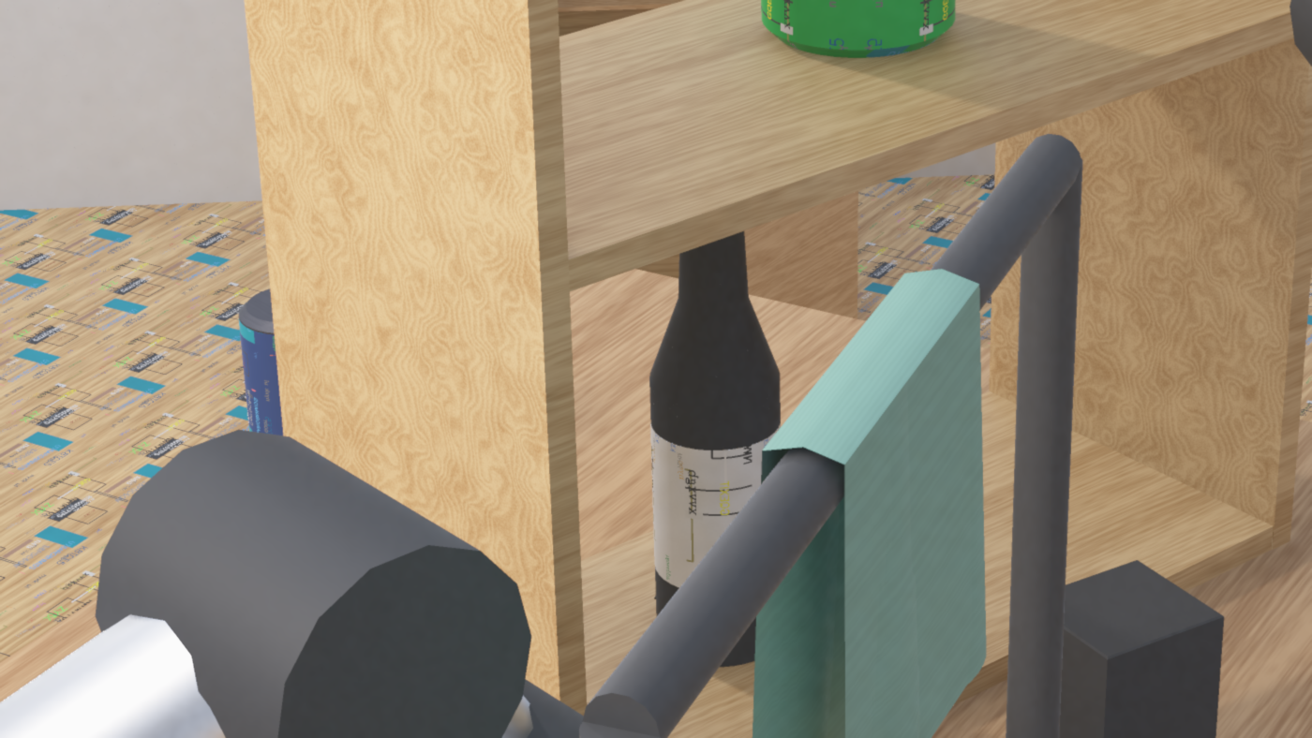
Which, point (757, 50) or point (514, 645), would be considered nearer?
point (514, 645)

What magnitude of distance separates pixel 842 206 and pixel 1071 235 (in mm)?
2382

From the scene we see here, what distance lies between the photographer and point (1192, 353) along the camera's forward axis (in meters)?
1.512

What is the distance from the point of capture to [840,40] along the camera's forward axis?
1.323 m

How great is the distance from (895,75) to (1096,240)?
10.63 inches

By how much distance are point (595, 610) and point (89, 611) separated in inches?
10.09

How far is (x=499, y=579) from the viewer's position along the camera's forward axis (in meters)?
0.982

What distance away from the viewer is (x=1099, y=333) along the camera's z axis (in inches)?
61.51

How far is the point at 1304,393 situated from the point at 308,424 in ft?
7.562

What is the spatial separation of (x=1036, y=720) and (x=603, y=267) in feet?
0.807

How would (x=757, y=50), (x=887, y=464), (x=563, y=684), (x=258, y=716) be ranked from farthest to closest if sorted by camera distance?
(x=757, y=50), (x=563, y=684), (x=258, y=716), (x=887, y=464)

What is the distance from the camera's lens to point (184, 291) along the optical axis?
12.387 ft

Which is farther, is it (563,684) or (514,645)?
(563,684)

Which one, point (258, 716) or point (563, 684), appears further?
point (563, 684)

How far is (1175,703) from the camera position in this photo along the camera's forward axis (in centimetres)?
127.8

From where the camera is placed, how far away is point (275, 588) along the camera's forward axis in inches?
37.47

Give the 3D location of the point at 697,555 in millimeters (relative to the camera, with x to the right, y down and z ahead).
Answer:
(19, 86, 1371)

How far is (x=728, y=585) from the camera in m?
0.789

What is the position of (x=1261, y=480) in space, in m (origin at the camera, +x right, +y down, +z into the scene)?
(0.306, 0.057, 1.500)

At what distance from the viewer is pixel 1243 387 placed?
1.491 meters

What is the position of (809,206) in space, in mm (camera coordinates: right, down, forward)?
(63, -66, 1214)

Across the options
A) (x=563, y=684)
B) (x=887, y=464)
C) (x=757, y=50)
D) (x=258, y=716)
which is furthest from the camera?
(x=757, y=50)

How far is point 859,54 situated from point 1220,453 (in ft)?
1.080
